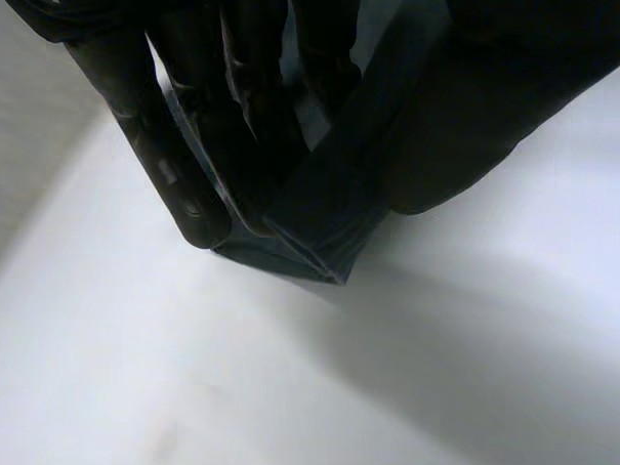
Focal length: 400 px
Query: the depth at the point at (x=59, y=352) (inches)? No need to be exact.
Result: Roughly 16 in.
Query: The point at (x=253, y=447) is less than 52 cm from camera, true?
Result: Yes.
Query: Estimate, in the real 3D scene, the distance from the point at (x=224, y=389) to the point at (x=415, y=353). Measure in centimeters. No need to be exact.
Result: 13 cm
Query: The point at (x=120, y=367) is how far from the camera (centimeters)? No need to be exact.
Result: Maybe 33 cm.
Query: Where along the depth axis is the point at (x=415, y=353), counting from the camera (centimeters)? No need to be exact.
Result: The point at (x=415, y=353) sits about 21 cm away.
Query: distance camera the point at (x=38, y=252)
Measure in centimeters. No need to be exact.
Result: Close to 57 cm.
